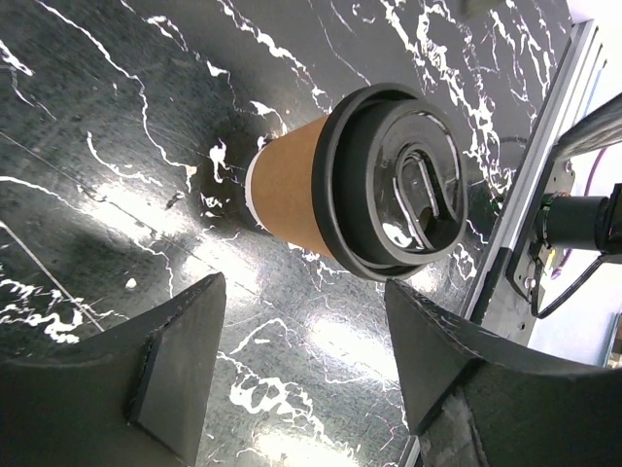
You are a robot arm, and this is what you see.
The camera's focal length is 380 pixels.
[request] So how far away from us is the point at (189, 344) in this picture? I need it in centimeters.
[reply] 10.3 cm
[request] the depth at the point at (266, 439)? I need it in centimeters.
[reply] 25.2 cm
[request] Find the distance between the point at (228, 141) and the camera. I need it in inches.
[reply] 8.6 in
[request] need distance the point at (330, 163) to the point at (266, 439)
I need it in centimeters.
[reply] 19.7 cm
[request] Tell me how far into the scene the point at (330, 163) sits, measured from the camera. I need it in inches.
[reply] 5.9 in
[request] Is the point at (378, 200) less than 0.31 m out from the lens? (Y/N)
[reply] Y
